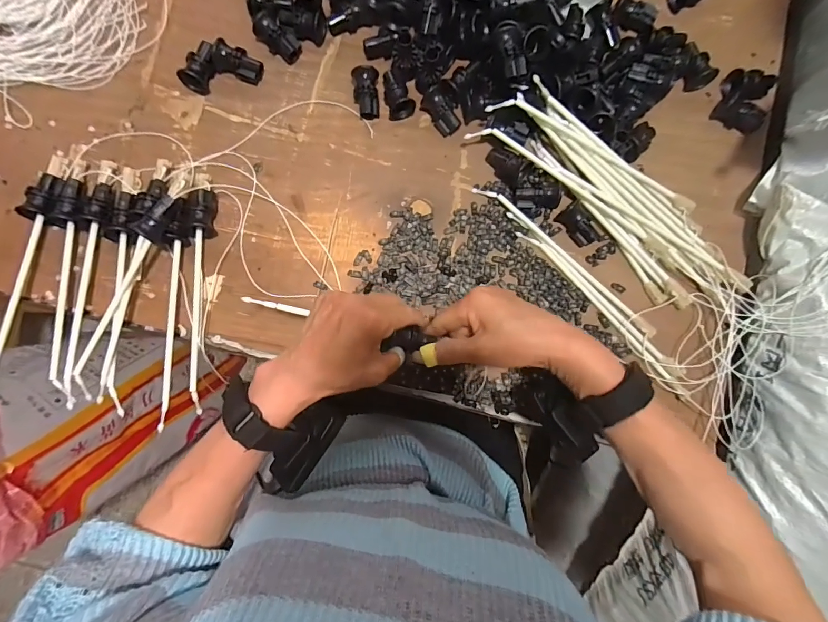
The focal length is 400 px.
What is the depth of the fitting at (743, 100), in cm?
44.0
